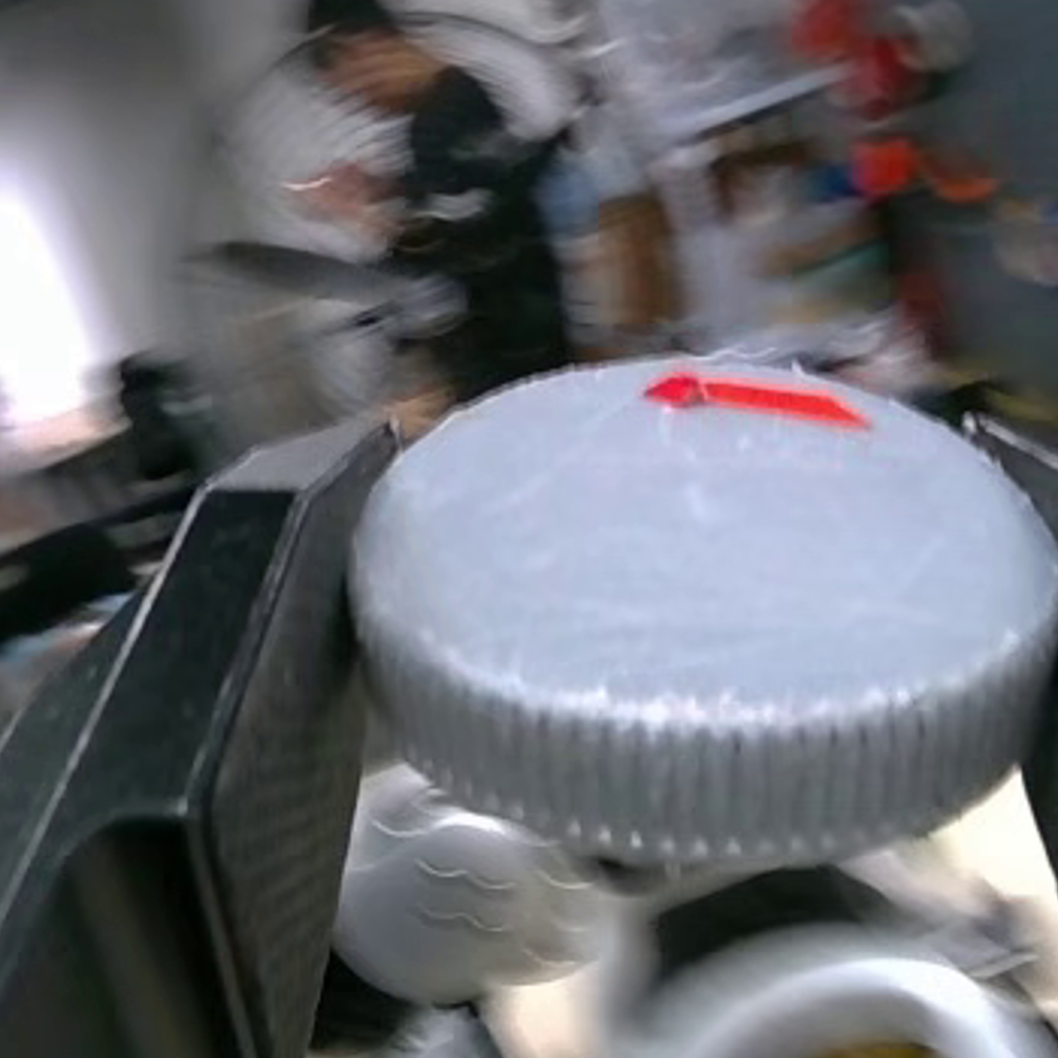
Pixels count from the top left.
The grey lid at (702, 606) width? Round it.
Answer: 2 inches
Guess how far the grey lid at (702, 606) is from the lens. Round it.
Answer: 3 inches
